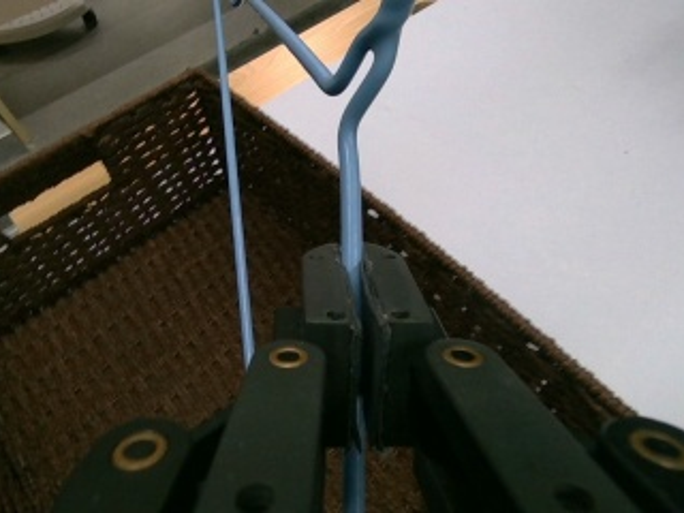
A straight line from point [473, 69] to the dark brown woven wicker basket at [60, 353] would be 47.8 cm long.
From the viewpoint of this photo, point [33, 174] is 28.2 cm away.
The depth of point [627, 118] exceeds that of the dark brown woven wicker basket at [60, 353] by 13.6 cm.
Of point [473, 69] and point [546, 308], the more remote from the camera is point [473, 69].
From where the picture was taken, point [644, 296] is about 36.3 cm away.
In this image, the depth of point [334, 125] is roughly 46.5 cm.
